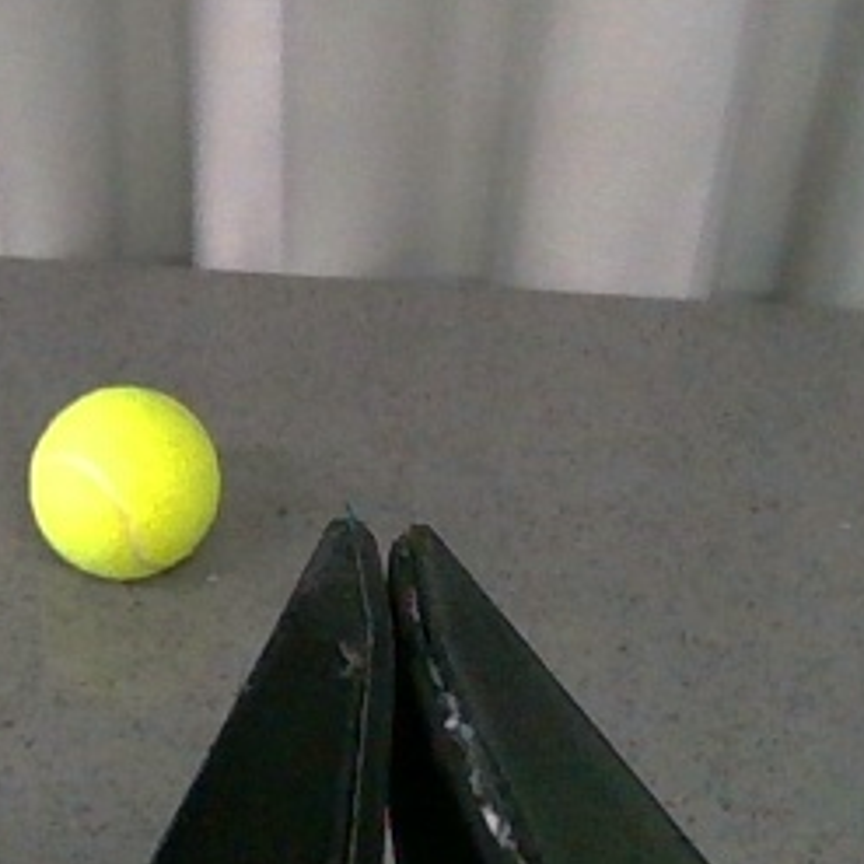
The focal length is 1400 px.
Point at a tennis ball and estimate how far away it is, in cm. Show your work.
Location: (120, 463)
Edge pixels: (125, 390), (125, 578)
Apparent span = 578 - 390 = 188 px
Actual span ≈ 6.7 cm
Distance = focal length * actual span / apparent span = 1400 * 6.7 / 188 = 49.9 cm
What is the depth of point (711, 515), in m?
0.549
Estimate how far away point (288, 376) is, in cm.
63.1
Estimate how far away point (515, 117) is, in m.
0.684
